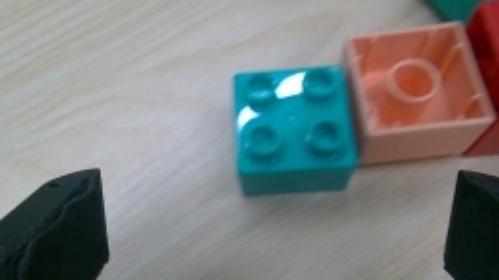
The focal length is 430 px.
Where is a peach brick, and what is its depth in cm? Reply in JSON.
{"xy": [421, 89], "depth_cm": 11.8}
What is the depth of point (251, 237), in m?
0.127
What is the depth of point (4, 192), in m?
0.141
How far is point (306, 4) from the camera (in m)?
0.156
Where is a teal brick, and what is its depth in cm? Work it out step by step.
Location: (294, 131)
Opposite edges: (290, 70), (299, 192)
Span in pixels = √((299 − 290)² + (192 − 70)²) = 122 px
Real span ≈ 3.5 cm
Depth = focal length × real span / span in pixels = 430 × 3.5 / 122 = 12.3 cm
